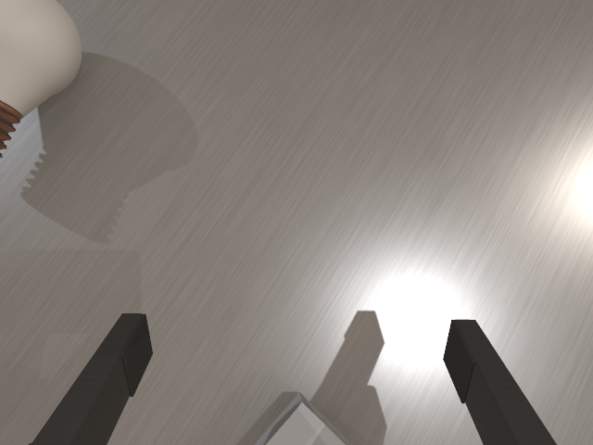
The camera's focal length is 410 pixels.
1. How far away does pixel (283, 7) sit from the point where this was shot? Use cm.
Around 22 cm
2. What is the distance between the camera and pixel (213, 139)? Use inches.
Around 8 in
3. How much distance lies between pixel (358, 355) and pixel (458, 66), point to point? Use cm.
Around 15 cm
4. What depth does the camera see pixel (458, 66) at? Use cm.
Around 21 cm
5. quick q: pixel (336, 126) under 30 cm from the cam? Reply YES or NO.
YES
